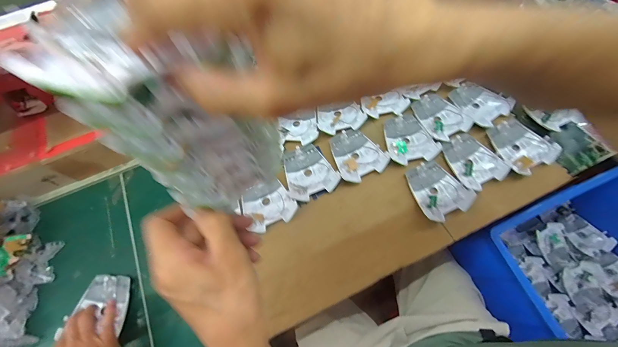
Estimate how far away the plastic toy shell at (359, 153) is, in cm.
54.8
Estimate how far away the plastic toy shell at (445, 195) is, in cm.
50.6
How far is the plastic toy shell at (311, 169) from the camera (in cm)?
53.3
